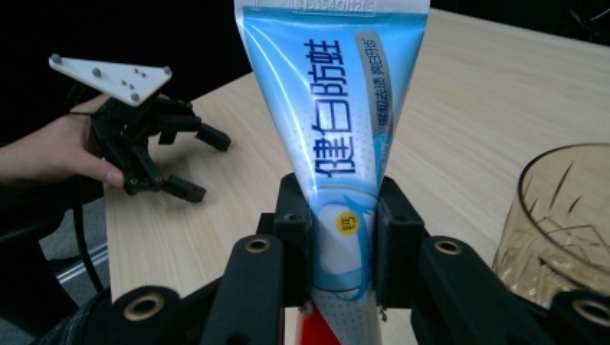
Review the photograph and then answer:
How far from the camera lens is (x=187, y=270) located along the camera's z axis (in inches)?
11.08

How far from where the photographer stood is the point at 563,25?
3.659ft

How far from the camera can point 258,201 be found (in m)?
0.319

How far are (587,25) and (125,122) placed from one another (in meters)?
1.556

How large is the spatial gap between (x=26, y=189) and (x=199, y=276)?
0.743 feet

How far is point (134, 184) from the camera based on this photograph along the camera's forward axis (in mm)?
292

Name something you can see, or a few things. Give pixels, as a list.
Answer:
- glass [561,216]

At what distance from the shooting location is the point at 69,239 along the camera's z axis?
1293 mm

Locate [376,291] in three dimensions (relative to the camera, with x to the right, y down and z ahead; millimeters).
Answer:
(19, 32, 85)

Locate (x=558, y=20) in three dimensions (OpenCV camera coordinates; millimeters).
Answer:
(881, -525, 1077)

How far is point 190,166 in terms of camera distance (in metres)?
0.387

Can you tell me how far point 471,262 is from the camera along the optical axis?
6.4cm

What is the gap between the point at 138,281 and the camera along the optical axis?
0.285 m

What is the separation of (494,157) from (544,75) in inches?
6.03

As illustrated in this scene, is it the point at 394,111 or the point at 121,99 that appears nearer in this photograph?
the point at 394,111

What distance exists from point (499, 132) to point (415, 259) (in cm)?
29.6

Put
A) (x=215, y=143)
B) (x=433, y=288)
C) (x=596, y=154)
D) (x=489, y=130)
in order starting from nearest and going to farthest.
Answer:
(x=433, y=288) < (x=596, y=154) < (x=489, y=130) < (x=215, y=143)

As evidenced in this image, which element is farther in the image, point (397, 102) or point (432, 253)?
point (397, 102)
